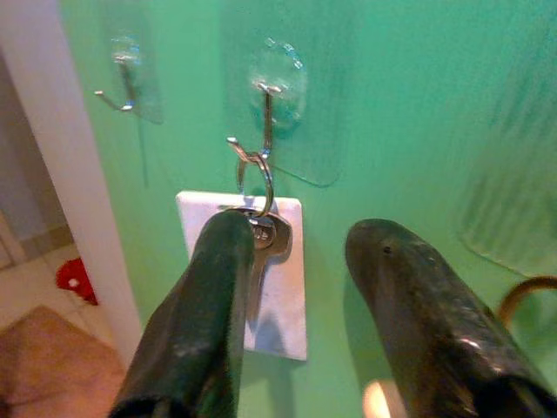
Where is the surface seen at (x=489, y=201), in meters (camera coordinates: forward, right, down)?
(0.078, 0.047, -0.001)

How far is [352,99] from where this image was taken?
0.312ft

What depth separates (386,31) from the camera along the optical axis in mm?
82

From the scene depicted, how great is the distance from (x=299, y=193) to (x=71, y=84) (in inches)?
8.93

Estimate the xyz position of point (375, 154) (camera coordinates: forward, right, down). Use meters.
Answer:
(0.095, 0.026, -0.014)

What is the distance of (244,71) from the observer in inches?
4.63

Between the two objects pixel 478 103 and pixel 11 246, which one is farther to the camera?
pixel 11 246

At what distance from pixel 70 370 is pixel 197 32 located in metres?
1.075

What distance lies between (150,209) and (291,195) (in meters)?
0.132

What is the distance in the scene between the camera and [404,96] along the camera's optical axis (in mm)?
85

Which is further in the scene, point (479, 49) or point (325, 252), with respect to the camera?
point (325, 252)

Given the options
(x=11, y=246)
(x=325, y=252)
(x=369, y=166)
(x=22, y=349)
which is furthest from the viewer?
(x=11, y=246)

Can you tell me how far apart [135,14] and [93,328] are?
1085 mm

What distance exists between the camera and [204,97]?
0.137 metres

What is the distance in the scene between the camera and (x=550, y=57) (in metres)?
0.063

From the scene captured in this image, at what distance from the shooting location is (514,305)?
78 millimetres

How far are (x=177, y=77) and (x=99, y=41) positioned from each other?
3.00 inches

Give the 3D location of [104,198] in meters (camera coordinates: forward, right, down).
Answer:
(0.301, -0.151, -0.005)

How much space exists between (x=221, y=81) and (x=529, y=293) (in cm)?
11.2

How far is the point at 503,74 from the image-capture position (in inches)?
2.72

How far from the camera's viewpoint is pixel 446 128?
81 millimetres

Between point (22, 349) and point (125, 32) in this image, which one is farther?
point (22, 349)

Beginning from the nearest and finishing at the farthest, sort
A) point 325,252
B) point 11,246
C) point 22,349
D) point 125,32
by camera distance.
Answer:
point 325,252
point 125,32
point 22,349
point 11,246
